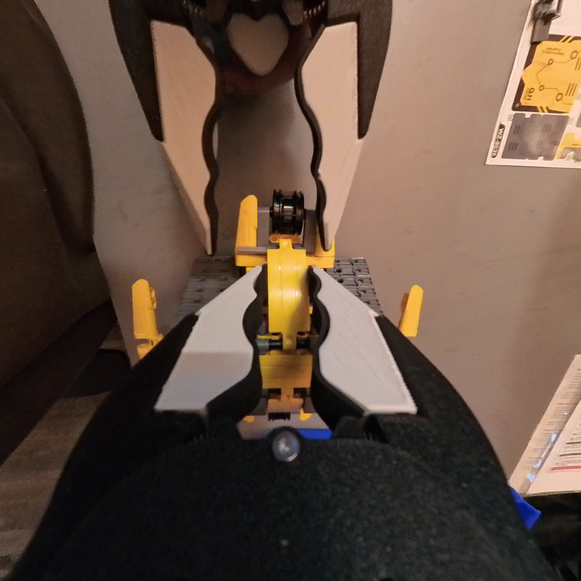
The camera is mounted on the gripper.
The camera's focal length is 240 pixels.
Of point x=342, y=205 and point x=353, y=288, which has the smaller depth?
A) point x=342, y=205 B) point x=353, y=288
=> A) point x=342, y=205
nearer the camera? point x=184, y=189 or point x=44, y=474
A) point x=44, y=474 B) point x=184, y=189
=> B) point x=184, y=189
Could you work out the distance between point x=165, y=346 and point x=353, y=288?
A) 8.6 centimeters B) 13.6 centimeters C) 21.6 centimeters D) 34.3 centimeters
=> B) 13.6 centimeters
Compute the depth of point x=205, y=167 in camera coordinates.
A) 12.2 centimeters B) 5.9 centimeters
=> A) 12.2 centimeters
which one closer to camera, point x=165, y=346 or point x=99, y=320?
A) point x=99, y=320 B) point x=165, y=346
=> B) point x=165, y=346
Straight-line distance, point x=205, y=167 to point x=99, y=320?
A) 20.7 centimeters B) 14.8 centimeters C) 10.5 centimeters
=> A) 20.7 centimeters
